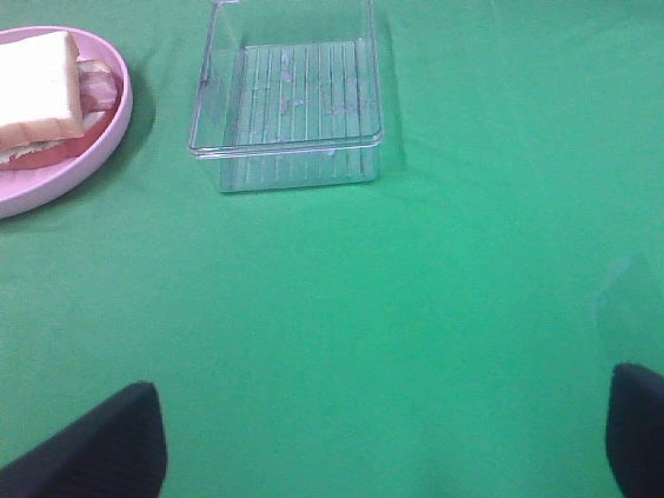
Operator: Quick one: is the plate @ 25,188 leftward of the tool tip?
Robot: Yes.
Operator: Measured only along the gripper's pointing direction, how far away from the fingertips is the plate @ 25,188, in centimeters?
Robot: 30.0 centimetres.
